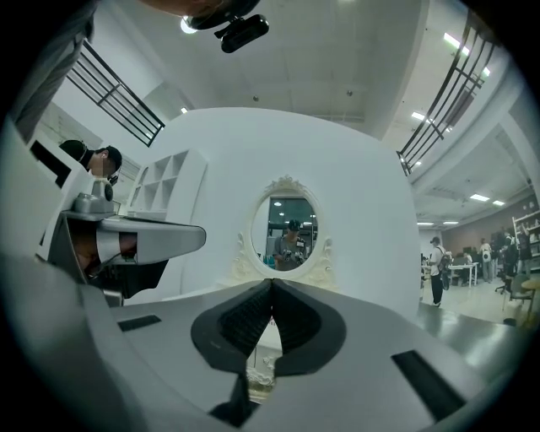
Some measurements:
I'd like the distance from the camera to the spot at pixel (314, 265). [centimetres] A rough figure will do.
Its depth is about 71 cm.
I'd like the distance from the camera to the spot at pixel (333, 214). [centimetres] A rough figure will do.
Its depth is about 80 cm.
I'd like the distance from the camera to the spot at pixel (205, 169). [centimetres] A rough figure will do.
Its depth is about 118 cm.
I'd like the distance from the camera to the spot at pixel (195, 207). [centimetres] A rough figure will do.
Its depth is about 107 cm.
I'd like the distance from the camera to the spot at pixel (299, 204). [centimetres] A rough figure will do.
Its depth is about 90 cm.
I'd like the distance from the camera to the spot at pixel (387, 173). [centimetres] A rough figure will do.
Its depth is about 81 cm.
